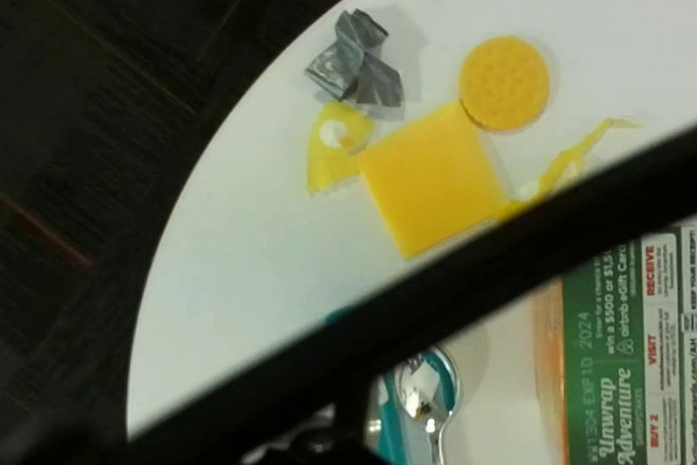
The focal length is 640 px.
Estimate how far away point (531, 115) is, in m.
0.341
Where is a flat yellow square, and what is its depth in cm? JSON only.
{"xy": [433, 180], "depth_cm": 34.7}
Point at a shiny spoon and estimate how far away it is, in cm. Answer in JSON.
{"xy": [425, 392], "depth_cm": 34.7}
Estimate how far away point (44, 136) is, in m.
1.112
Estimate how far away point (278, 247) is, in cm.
36.5
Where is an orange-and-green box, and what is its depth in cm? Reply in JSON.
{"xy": [629, 365], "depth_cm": 23.4}
